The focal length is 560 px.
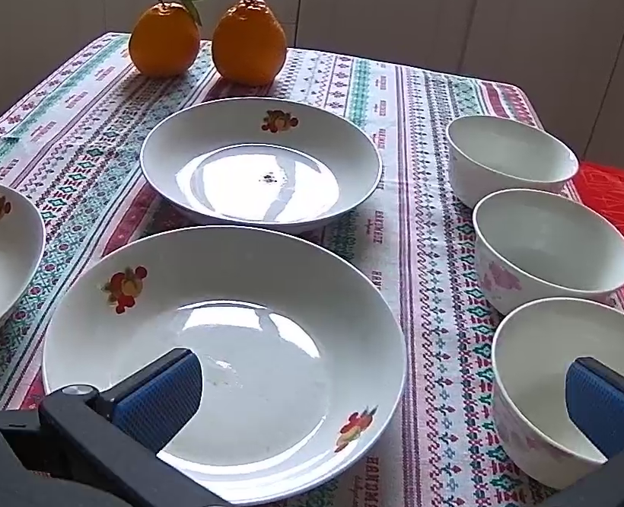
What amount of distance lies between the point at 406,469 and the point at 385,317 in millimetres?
81

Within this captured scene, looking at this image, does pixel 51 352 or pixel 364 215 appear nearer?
pixel 51 352

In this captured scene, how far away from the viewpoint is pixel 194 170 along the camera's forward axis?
0.439 meters

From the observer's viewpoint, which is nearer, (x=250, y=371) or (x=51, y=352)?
(x=51, y=352)

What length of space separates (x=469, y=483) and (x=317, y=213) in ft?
0.726

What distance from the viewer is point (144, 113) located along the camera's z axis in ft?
1.703

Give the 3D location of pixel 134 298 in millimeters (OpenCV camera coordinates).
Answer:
(-102, 26, 315)

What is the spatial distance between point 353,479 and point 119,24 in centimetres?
122.7

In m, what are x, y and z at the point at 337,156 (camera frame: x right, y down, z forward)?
(0.020, -0.079, 0.459)

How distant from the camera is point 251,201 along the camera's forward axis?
419 mm

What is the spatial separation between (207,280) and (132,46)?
1.158 ft

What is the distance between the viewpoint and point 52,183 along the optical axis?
422 millimetres

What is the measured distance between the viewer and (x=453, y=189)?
45.1 centimetres

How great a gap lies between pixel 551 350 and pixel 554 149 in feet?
0.731

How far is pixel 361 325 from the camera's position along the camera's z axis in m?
0.305

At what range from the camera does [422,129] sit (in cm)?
54.7

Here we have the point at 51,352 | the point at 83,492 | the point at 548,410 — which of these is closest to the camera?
the point at 83,492

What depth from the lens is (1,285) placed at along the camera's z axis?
323 millimetres

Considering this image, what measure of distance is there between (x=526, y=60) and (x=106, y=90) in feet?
3.222

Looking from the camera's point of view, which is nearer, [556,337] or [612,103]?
[556,337]

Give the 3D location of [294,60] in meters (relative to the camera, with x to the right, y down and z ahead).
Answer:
(-0.024, -0.228, 0.649)

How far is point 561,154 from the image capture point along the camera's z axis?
433 mm

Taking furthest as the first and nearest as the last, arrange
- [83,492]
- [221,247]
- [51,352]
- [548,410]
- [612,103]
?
[612,103] > [221,247] > [548,410] > [51,352] > [83,492]
